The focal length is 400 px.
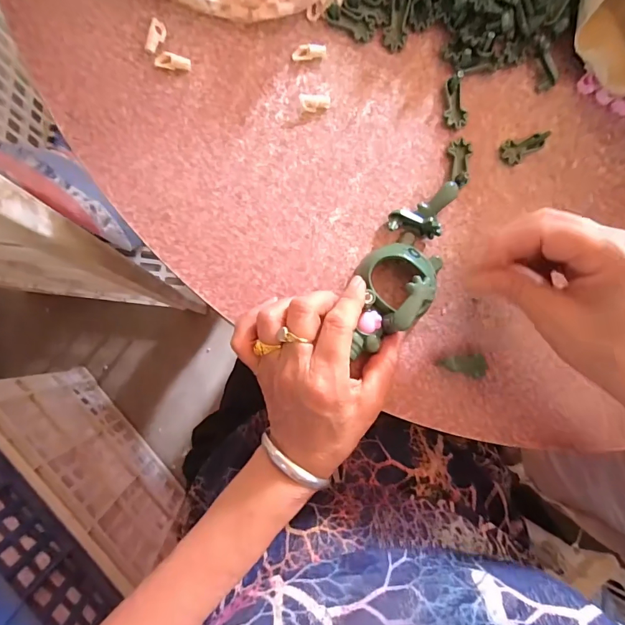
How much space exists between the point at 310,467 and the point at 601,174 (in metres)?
0.34

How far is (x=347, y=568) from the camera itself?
240 millimetres

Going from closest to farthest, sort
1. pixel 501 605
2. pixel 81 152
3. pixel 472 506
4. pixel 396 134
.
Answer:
pixel 501 605 → pixel 81 152 → pixel 396 134 → pixel 472 506

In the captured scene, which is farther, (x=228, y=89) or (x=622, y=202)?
(x=622, y=202)

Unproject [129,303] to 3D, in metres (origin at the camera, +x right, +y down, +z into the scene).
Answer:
(-0.411, -0.020, 0.908)

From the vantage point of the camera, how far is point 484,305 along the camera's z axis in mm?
317

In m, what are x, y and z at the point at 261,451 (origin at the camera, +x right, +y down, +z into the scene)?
(-0.036, 0.099, 0.288)

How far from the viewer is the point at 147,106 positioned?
0.941ft

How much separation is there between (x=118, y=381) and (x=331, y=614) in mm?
883

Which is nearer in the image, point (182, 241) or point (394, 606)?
point (394, 606)

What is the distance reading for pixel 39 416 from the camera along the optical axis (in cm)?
68.9

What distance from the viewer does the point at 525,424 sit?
1.030 ft

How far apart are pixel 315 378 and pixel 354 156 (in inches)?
6.80

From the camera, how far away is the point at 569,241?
0.21 metres

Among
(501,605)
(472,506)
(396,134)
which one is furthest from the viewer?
(472,506)

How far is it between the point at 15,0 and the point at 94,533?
24.53 inches

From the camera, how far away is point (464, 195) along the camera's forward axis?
1.048 ft

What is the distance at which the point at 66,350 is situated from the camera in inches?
37.35

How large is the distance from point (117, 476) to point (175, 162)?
0.72 metres

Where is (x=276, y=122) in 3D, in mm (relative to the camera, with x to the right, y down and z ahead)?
(-27, -141, 299)

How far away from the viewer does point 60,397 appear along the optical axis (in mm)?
780

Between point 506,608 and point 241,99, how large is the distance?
356mm

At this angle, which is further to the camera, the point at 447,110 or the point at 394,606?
the point at 447,110
